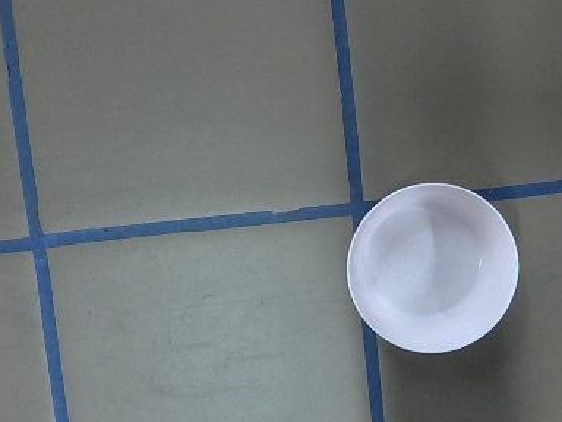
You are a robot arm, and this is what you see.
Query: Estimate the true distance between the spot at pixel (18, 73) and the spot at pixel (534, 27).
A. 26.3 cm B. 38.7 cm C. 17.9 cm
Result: B.
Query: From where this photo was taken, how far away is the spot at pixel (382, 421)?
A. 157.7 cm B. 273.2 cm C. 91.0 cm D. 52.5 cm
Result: D.
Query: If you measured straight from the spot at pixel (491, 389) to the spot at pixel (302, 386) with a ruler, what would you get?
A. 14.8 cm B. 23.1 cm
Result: A.
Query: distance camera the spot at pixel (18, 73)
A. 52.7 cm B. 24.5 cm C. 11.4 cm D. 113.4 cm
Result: A.
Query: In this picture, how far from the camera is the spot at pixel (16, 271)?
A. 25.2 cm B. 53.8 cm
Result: B.
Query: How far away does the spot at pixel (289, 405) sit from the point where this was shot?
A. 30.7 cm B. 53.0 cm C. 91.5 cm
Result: B.
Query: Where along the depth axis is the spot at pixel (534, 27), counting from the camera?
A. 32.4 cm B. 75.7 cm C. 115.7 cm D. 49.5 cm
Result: D.
